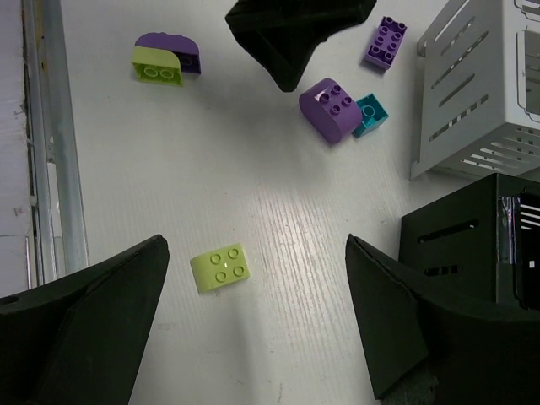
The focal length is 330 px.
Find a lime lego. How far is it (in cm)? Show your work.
Location: (220, 267)
Opposite edges: (194, 276), (246, 259)
Size in pixels = √((246 − 194)² + (276 − 259)²) = 55 px
Physical size ≈ 5.0 cm
Depth = focal length × physical size / size in pixels = 330 × 5.0 / 55 = 30.0 cm
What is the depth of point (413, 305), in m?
0.081
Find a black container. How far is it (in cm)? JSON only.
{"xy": [472, 245], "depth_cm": 22.7}
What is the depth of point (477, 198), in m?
0.233
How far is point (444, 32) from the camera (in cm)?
34.4
